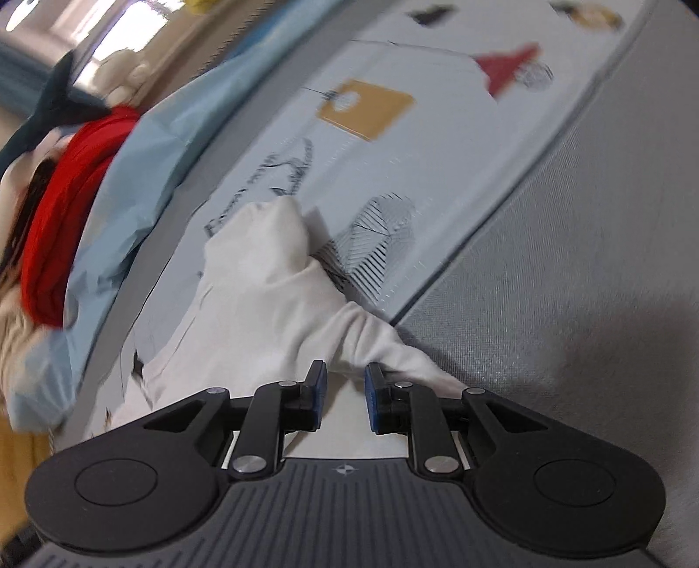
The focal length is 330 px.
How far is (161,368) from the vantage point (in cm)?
34.9

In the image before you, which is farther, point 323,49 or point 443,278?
point 323,49

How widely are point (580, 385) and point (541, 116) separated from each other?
0.174m

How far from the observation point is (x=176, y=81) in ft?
2.758

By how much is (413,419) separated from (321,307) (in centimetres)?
10.3

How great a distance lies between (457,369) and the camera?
164 mm

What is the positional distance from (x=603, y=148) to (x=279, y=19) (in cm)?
80.4

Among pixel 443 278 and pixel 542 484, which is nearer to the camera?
pixel 542 484

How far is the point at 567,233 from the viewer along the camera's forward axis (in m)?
0.148

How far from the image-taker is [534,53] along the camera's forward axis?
0.187 meters

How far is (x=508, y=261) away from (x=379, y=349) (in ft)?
0.282

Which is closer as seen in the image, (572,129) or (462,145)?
(572,129)

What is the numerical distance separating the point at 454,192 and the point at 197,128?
0.470m

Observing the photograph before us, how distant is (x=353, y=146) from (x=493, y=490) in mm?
277

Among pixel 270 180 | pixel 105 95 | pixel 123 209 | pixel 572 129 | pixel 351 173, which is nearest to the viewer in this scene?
pixel 572 129

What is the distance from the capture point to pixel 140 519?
0.035 metres

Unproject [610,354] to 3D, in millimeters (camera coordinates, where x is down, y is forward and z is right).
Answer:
(30, 119, 127)

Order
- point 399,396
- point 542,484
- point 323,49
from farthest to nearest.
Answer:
point 323,49
point 399,396
point 542,484

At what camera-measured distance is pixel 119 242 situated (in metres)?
0.531

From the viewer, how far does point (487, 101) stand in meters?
0.202

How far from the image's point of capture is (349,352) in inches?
6.26

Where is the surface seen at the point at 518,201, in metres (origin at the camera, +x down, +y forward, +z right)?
(-0.054, 0.170, 0.101)

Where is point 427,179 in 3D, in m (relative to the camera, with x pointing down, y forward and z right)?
(-0.078, 0.213, 0.055)
